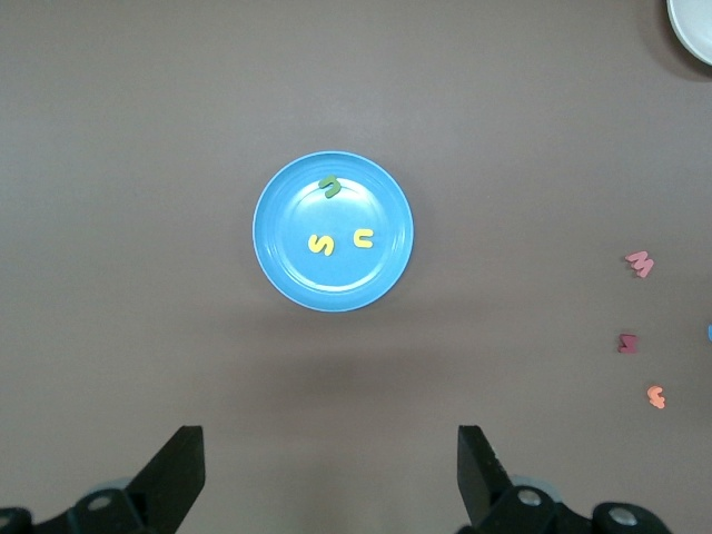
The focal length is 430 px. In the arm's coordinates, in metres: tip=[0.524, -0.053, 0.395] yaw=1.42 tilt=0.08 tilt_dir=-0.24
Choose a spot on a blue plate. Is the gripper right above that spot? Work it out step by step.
Blue plate: pixel (332, 225)
Spot straight below the gripper: (353, 267)
Error right in the picture ≈ -0.026 m
Error up in the picture ≈ 0.055 m
Picture right, in the arm's axes = (cos(yaw), sin(yaw)) = (cos(1.42), sin(1.42)) = (0.150, 0.989)
Picture up, in the arm's axes = (-sin(yaw), cos(yaw)) = (-0.989, 0.150)
Move = error right · picture right + error up · picture up = -0.026 · (0.150, 0.989) + 0.055 · (-0.989, 0.150) = (-0.058, -0.017) m
Target = tip + move = (0.524, -0.053) + (-0.058, -0.017) = (0.466, -0.070) m
Distance to move = √((-0.058)² + (-0.017)²) = 0.060 m
Lined up (within 0.02 m)? 0.060 ≥ 0.02, so no
